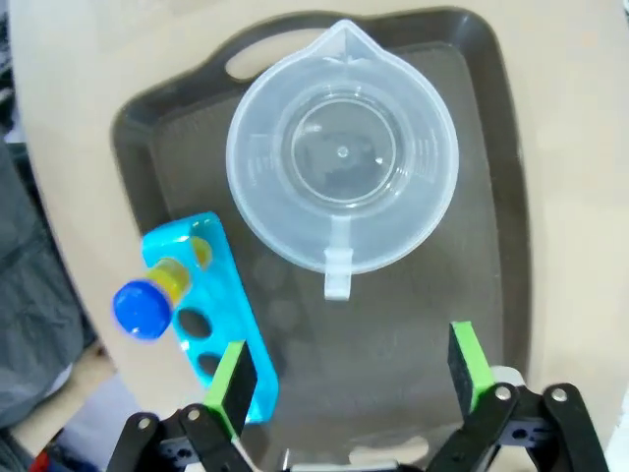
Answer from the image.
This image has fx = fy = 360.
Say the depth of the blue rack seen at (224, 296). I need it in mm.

I'd estimate 253 mm.

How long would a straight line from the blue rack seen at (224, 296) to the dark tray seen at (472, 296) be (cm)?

About 19.8 cm apart.

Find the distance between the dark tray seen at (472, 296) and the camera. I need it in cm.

Its depth is about 27.6 cm.

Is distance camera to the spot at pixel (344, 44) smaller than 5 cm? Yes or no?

No.

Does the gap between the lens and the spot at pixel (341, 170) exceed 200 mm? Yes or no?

Yes.

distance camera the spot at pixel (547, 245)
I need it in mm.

263 mm from the camera.

